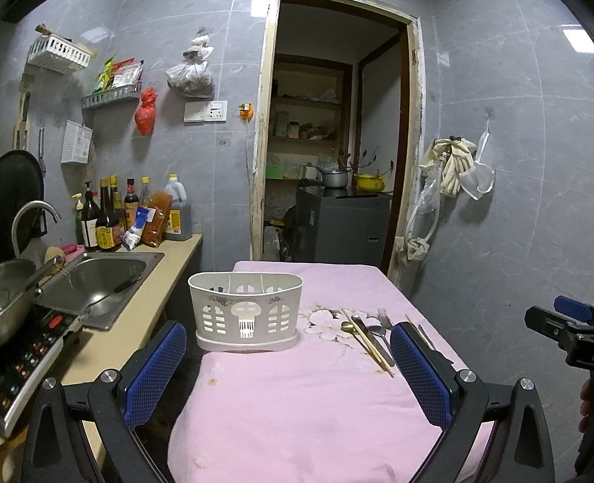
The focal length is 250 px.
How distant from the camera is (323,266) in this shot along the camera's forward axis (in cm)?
76.5

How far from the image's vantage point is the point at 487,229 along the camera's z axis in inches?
29.09

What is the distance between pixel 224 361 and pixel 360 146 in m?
2.031

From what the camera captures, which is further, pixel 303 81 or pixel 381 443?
pixel 303 81

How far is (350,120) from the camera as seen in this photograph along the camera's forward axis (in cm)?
203.4

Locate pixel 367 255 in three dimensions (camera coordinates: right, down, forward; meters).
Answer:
(0.464, 0.087, 1.582)

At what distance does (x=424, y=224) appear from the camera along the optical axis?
107.8 centimetres

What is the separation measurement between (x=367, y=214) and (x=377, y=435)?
1.359m

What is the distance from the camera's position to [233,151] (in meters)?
0.896

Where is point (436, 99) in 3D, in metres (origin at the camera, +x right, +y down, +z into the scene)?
(0.686, -0.701, 0.927)

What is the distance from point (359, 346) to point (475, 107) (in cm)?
102.1

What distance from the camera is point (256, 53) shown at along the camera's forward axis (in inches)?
30.60

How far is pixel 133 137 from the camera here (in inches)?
31.00

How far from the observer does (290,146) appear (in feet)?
7.183

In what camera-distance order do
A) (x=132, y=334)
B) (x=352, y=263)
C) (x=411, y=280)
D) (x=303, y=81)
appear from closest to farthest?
1. (x=132, y=334)
2. (x=411, y=280)
3. (x=352, y=263)
4. (x=303, y=81)

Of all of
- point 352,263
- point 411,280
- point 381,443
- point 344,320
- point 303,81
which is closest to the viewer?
point 381,443

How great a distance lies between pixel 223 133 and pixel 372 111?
137.3 centimetres

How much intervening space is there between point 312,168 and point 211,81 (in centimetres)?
149.9

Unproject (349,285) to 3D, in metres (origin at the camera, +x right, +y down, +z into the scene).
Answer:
(0.146, 0.120, 0.670)

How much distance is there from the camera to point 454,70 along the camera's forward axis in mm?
768

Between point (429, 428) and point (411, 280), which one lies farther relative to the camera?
point (411, 280)

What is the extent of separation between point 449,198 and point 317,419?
1.046 metres

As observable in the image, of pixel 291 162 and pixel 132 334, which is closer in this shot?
pixel 132 334
